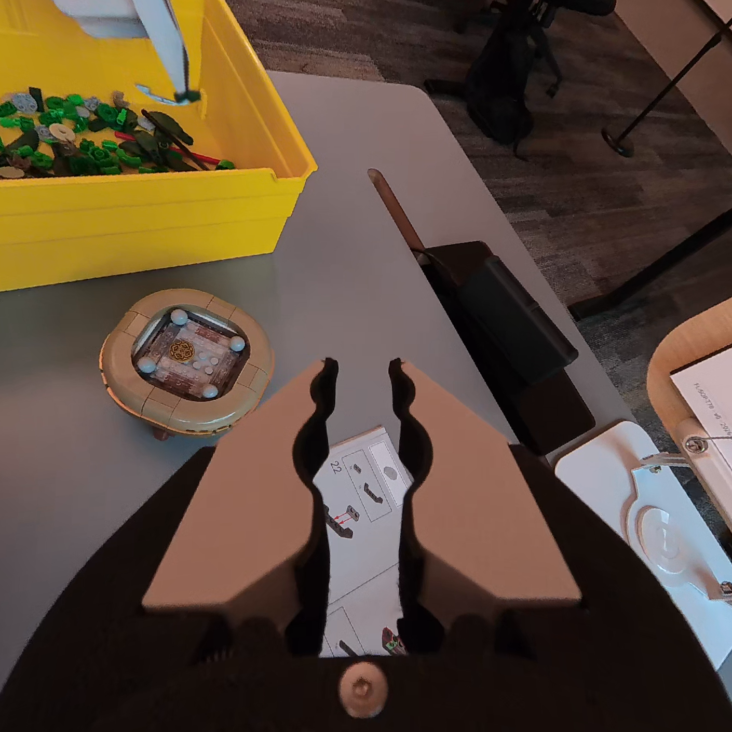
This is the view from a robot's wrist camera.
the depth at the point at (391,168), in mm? In this image, the depth of the point at (391,168) is roughly 521mm.
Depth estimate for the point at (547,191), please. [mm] The depth of the point at (547,191) is 2119mm.
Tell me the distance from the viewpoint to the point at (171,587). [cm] The point at (171,587) has a depth from the camera of 6.3cm.
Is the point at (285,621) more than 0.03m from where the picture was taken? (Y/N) Y.
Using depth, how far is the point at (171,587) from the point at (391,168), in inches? Taking depth into account, the point at (171,587) and the point at (391,168) are 21.0in apart.
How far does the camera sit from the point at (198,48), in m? From where the picture was taken, the point at (198,48) is about 0.405m away.
